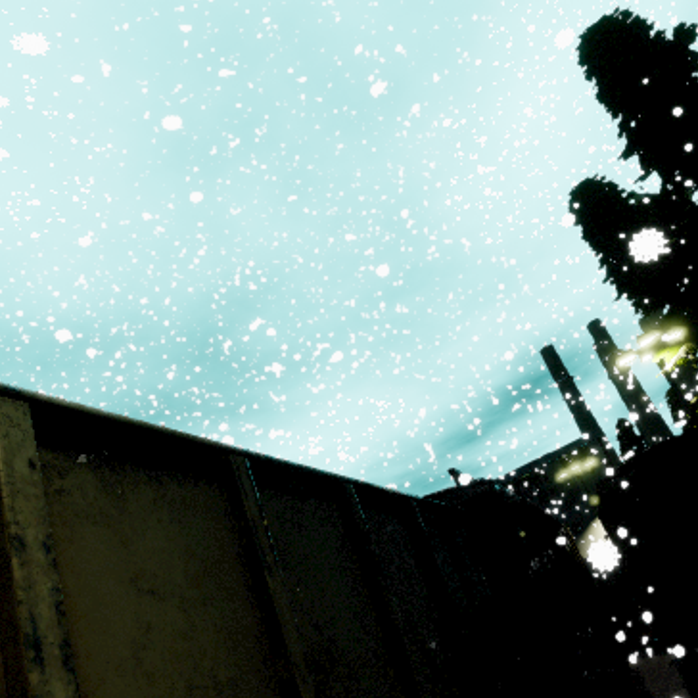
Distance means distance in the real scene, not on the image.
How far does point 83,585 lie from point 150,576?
29cm

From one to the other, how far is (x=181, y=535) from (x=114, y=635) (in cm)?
54

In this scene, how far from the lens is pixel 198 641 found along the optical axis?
217cm

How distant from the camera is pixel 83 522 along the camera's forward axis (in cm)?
205

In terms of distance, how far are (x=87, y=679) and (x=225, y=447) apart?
1.23 m

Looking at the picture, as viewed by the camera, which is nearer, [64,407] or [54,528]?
[54,528]

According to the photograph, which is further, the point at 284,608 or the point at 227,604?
the point at 284,608

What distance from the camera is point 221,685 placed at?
2.14 m

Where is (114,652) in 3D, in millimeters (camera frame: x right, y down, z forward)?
(-711, 941, 1857)

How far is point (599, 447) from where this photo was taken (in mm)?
55017

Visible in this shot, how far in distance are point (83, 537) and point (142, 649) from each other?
0.41m

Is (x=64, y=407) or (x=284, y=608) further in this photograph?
(x=284, y=608)

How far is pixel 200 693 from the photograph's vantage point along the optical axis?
2042 millimetres

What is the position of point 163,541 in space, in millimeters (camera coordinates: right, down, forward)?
(-685, 740, 2310)

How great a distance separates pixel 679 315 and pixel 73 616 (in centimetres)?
2175

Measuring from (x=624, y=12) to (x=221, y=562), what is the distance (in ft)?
66.8

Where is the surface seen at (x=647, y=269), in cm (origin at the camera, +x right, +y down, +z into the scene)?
(1004, -254, 2008)

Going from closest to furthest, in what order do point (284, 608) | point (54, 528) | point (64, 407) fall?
1. point (54, 528)
2. point (64, 407)
3. point (284, 608)

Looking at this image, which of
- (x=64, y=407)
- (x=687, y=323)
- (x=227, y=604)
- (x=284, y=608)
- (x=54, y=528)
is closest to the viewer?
(x=54, y=528)

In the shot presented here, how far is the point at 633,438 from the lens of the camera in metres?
68.7

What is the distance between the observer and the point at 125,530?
7.16ft

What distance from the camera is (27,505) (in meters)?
1.81

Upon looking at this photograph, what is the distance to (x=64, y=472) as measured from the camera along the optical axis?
82.6 inches
